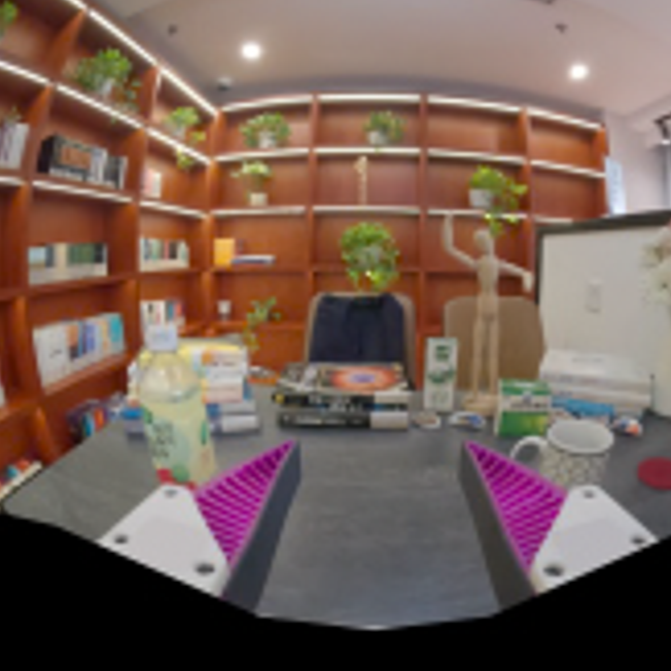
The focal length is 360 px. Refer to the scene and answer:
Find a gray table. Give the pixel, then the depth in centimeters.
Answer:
[376, 545], 31.4 centimeters

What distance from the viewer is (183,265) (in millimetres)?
2609

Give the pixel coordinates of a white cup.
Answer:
(578, 446)

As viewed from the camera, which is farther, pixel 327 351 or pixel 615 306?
pixel 327 351

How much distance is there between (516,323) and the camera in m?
1.168

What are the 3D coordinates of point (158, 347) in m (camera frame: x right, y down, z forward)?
(-0.161, 0.014, 0.299)

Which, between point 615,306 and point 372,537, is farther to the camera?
point 615,306

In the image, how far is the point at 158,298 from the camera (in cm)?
238.0

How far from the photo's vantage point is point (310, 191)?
242.9 cm

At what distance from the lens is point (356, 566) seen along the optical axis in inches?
11.28

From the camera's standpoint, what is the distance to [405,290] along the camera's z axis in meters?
2.578

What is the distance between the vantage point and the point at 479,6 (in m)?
1.150

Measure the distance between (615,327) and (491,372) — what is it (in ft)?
1.998

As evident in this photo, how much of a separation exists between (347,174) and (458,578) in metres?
2.667

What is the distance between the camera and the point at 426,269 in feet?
8.095

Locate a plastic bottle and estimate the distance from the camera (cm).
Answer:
[170, 413], 29.3 cm

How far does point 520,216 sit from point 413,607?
8.505ft

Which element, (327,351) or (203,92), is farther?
(203,92)

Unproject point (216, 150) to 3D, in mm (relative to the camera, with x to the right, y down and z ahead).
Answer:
(-999, -1443, 2493)

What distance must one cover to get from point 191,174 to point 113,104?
1.373 m
